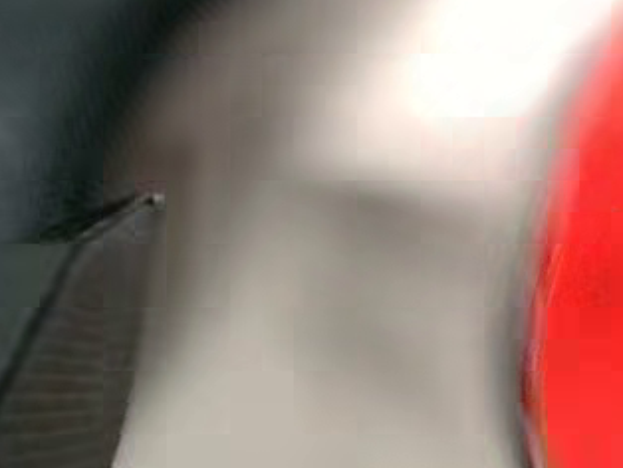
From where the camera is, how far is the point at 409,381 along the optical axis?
143 mm

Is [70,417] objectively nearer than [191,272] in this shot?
Yes

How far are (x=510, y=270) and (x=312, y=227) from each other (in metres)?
0.038

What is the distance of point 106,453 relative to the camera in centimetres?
8.5

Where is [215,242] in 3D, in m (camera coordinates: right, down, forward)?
(-0.018, 0.001, 0.148)

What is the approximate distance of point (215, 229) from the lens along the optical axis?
0.489 feet

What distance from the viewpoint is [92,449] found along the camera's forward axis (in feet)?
0.264

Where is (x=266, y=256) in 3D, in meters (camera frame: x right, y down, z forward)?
(-0.008, 0.004, 0.148)

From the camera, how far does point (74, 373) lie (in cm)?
7.7

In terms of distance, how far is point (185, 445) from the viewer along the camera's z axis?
0.140 meters

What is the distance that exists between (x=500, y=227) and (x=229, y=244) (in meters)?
0.051

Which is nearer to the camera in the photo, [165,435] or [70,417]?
[70,417]

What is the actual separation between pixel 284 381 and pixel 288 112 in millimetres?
52

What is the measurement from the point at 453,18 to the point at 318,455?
0.090m

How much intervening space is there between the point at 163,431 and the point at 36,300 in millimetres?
74

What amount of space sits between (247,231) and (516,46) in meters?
0.067

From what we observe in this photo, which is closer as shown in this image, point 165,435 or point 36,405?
point 36,405

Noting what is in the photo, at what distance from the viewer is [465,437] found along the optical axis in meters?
0.140

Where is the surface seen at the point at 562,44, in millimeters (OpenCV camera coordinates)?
(52, -39, 156)

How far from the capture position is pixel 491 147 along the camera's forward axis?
15.2cm

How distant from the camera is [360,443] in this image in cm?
14.0
